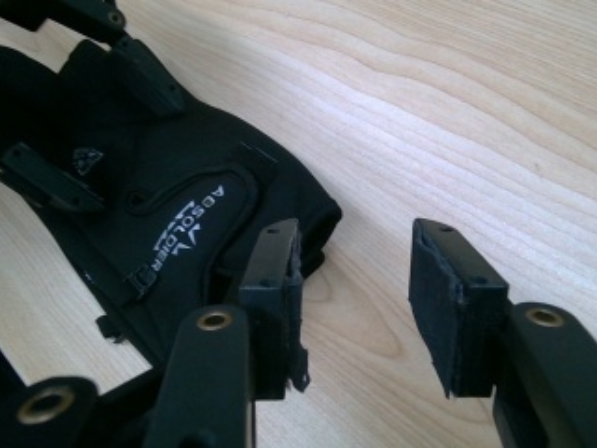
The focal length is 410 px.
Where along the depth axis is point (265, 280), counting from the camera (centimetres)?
Approximately 7.5 centimetres.

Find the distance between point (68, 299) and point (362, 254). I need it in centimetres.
Approximately 14.5 centimetres.

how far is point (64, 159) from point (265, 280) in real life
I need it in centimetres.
Approximately 18.0 centimetres.

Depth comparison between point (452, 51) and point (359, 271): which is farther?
Point (452, 51).

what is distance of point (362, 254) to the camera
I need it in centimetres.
Approximately 18.0 centimetres.

